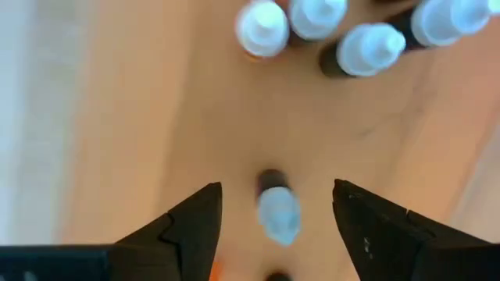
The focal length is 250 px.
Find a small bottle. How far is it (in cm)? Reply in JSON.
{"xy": [363, 53], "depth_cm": 8.5}
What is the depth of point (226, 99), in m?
0.126
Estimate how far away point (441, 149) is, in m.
0.136
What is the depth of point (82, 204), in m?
0.136
